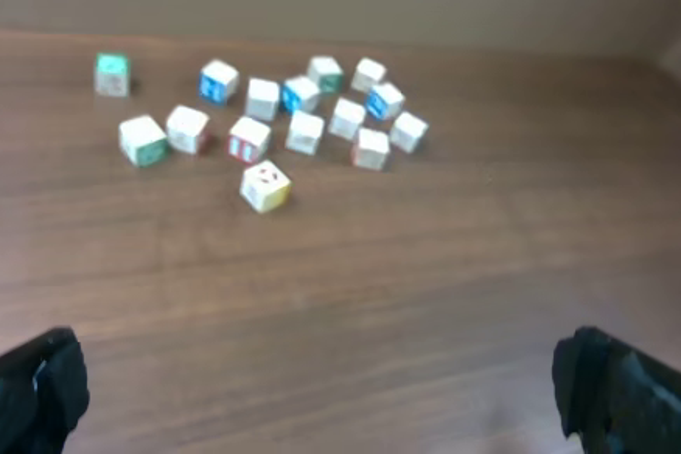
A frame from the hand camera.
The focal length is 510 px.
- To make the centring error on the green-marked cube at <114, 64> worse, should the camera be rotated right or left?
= right
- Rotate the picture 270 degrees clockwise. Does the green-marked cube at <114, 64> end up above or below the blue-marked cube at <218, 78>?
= below
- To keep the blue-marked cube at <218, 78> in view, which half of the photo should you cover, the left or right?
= right
